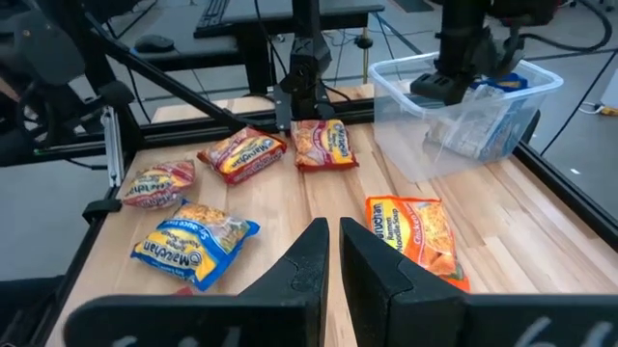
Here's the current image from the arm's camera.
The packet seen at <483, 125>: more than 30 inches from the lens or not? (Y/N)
N
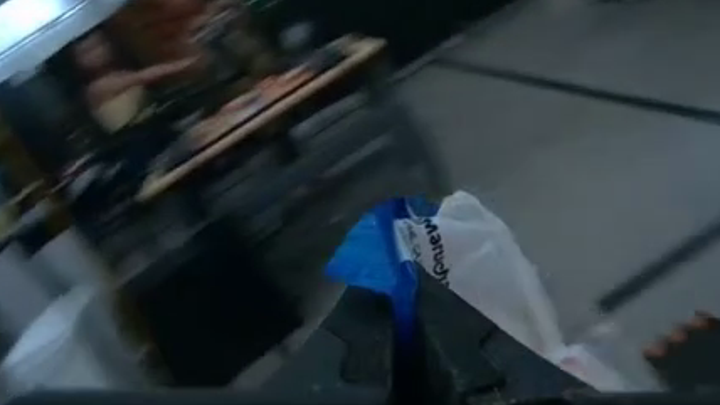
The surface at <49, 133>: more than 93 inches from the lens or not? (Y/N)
Y
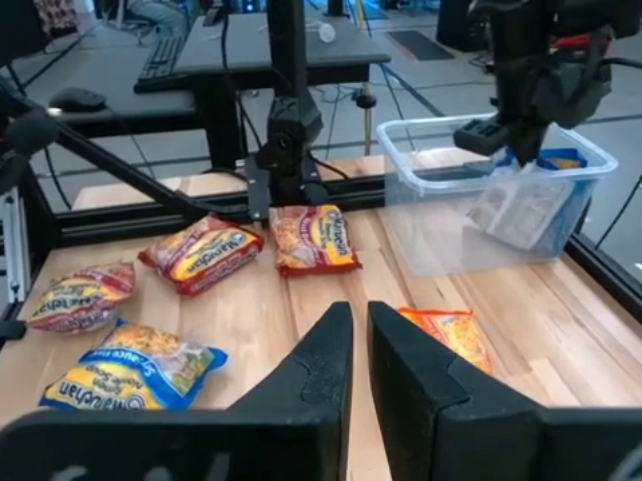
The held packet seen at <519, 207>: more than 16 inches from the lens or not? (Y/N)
Y
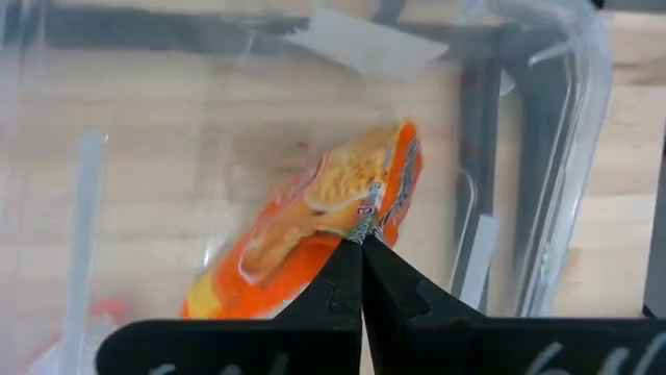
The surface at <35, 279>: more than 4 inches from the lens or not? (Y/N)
Y
